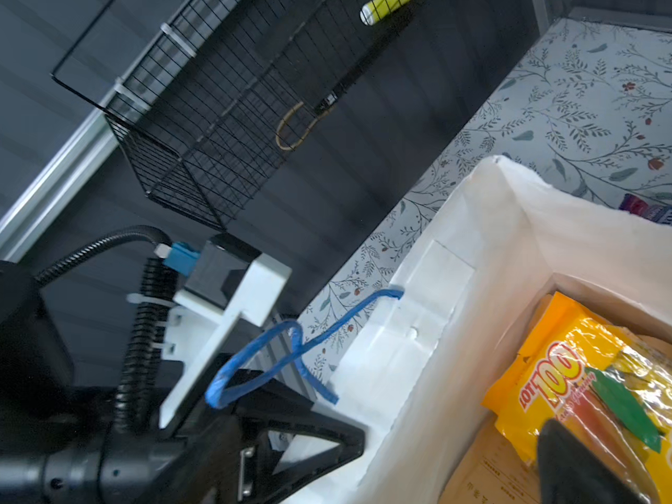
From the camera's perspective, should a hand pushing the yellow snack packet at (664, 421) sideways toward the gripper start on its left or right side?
Right.
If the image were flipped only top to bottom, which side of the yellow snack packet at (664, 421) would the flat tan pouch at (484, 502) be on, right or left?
Left.
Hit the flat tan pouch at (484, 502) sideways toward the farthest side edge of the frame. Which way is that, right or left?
Left.
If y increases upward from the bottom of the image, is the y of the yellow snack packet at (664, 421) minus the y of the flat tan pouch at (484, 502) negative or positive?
Positive.
